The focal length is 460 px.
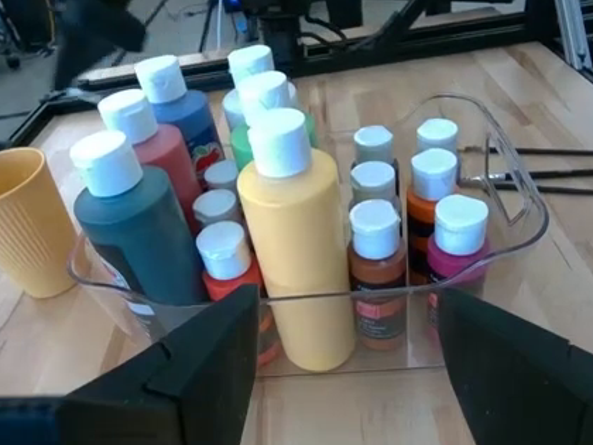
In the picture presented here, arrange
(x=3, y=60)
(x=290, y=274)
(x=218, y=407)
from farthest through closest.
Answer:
(x=3, y=60) → (x=290, y=274) → (x=218, y=407)

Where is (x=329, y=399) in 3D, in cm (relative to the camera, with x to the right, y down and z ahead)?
(2.0, 10.8, 27.8)

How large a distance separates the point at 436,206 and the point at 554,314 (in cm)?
12.9

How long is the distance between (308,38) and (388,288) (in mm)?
591

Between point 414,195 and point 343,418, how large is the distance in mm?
140

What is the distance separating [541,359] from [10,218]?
363 mm

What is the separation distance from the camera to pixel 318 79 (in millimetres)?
654

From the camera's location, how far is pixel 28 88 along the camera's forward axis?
328.8cm

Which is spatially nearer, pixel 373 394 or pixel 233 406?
pixel 233 406

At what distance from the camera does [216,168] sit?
0.306 m

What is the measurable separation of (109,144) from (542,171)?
1.209 ft

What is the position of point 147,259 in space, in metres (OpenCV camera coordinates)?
(-0.075, 0.019, 0.232)

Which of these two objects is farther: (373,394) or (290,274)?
(373,394)

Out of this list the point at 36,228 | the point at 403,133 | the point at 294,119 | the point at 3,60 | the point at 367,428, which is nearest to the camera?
the point at 294,119

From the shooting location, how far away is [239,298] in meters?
0.098

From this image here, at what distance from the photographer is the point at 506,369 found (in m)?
0.075

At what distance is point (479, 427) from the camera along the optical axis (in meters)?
0.085

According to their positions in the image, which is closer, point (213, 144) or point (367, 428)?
point (367, 428)

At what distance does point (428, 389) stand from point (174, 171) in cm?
19.9

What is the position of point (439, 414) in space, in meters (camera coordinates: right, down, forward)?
(0.082, 0.110, 0.259)

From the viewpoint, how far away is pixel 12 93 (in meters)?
3.268

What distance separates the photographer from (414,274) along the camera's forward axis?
11.03 inches

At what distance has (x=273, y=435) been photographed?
266 mm
